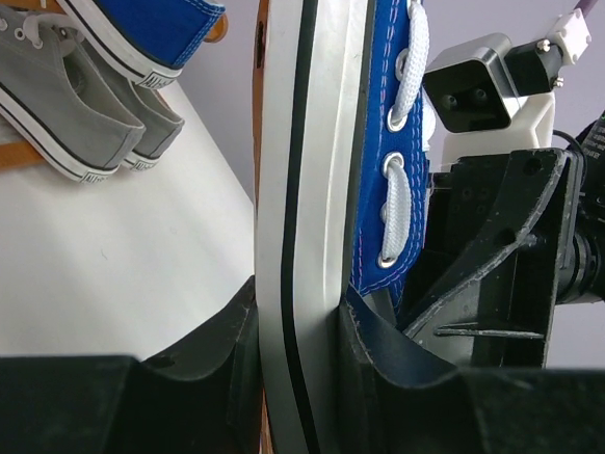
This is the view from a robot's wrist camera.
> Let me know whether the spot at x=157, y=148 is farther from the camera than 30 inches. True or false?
false
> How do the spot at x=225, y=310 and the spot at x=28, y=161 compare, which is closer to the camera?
the spot at x=225, y=310
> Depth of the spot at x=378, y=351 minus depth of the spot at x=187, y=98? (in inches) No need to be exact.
roughly -25 inches
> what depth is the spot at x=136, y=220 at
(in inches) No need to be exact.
roughly 17 inches
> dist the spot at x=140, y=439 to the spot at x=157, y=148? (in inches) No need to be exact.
roughly 17 inches
